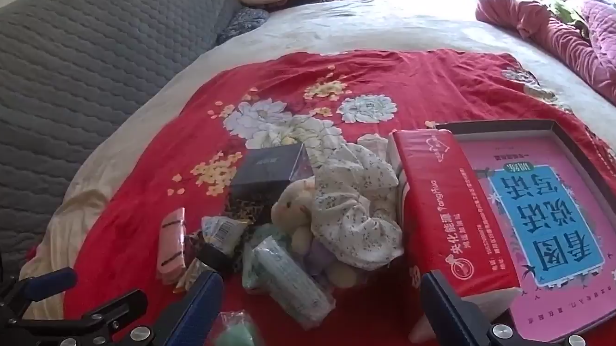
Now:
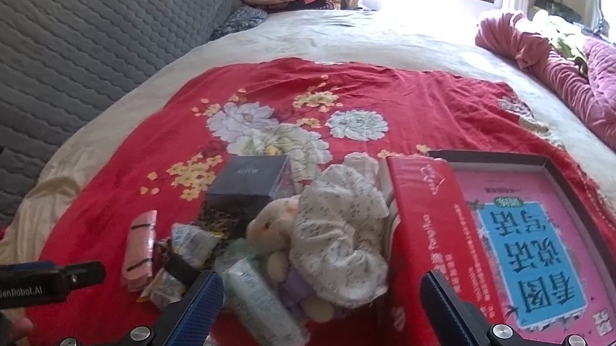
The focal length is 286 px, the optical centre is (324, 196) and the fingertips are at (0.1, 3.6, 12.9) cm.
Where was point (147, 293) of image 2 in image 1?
[182, 283]
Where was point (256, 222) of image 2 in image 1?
[278, 204]
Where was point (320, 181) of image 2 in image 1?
[332, 159]
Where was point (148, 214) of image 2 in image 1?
[177, 212]
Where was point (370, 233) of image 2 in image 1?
[384, 202]
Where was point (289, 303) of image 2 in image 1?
[315, 273]
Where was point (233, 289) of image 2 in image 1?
[262, 265]
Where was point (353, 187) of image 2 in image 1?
[363, 161]
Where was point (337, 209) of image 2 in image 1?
[350, 182]
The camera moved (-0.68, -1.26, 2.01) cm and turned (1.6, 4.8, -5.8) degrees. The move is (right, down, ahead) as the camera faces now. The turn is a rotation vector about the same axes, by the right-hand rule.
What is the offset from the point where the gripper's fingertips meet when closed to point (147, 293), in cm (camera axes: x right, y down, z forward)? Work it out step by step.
Match in image 1: (182, 283)
Lens distortion: too large to triangulate
Estimated depth ≈ 23.7 cm
Right of the camera ≈ -17.9 cm
Down from the camera ≈ 9.8 cm
From the fingertips = (right, down, depth) - fingertips = (-17.9, 9.8, 23.7) - (0.1, 3.6, 12.9) = (-18.0, 6.2, 10.8) cm
Would closing now pinch that exact spot? no
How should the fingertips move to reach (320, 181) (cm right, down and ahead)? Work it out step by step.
Match in image 1: (332, 159)
Lens distortion: small
Corrected for the turn = (332, 159) rotated by (-1.6, -4.8, 5.8) degrees = (311, 167)
Disparity in y = 167 - 181 = -14 px
Pixels from centre = 167 - 196 = -29 px
Depth = (focal length * move down - pixels from centre * move ahead) / disparity = (286 * (-1.26) - (-29) * 2.01) / (-14) = (-360.36 - (-58.29)) / (-14) = -302.07 / (-14) = 21.6 cm
Right of the camera = (x - centre x) * depth / focal length = (320 - 324) * 21.6 / 286 = -0.3 cm
Down from the camera = (y - centre y) * depth / focal length = (181 - 196) * 21.6 / 286 = -1.1 cm
From the fingertips = (right, down, depth) - fingertips = (-0.3, -1.1, 21.6) - (0.1, 3.6, 12.9) = (-0.4, -4.7, 8.7) cm
Would closing now pinch that exact spot? no
